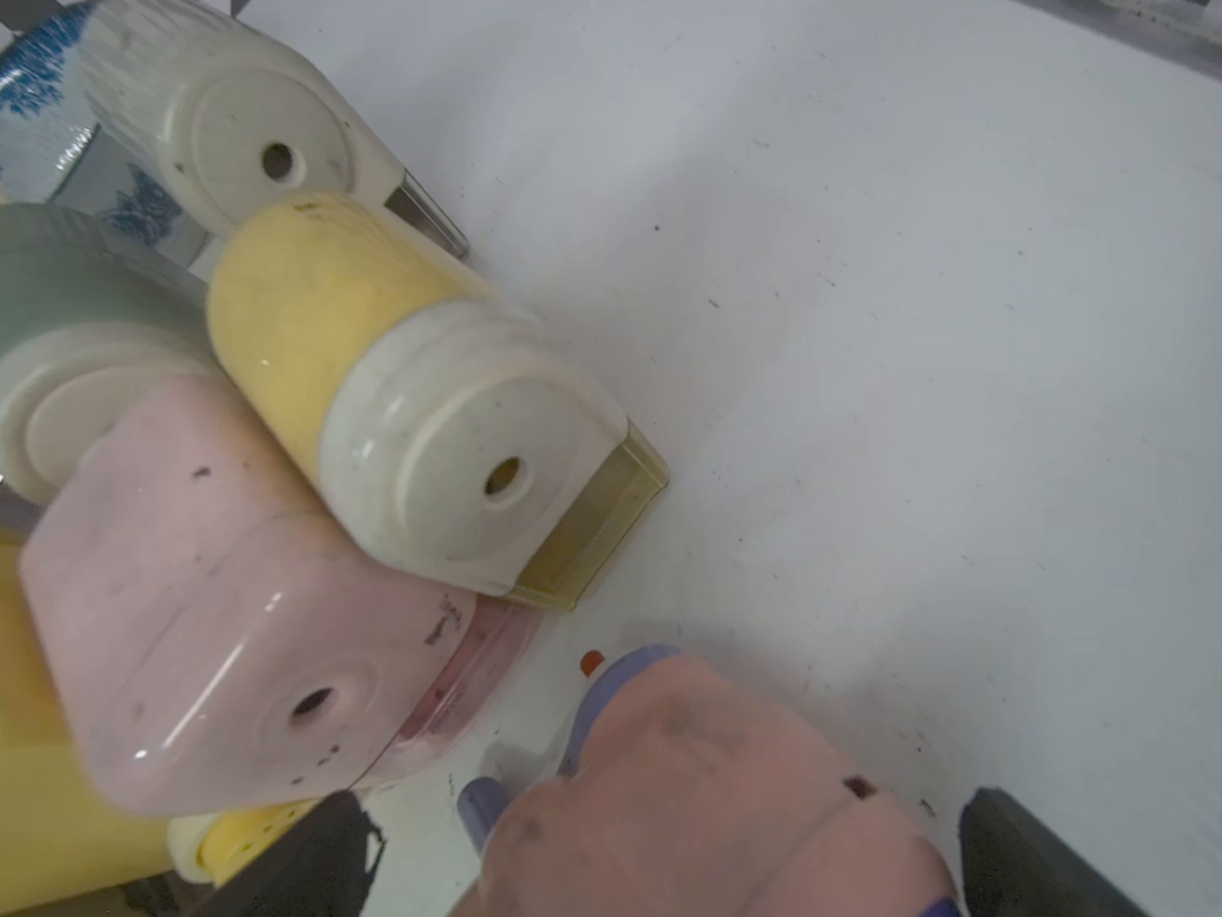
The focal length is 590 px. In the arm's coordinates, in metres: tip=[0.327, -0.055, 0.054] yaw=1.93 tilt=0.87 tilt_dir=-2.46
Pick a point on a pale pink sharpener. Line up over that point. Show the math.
Pale pink sharpener: pixel (264, 671)
Where the gripper would land: (699, 779)
Error right in the image ≈ -0.049 m
Error up in the image ≈ 0.020 m
Image right, in the arm's axes = (cos(yaw), sin(yaw)) = (cos(1.93), sin(1.93)) = (-0.352, 0.936)
Image up, in the arm's axes = (-sin(yaw), cos(yaw)) = (-0.936, -0.352)
Move = error right × image right + error up × image up = -0.049 × (-0.352, 0.936) + 0.020 × (-0.936, -0.352) = (-0.001, -0.053) m
Target = tip + move = (0.327, -0.055) + (-0.001, -0.053) = (0.326, -0.108) m
Length of the move = √((-0.001)² + (-0.053)²) = 0.053 m
Lined up to begin with (within 0.02 m)? 0.053 ≥ 0.02, so no
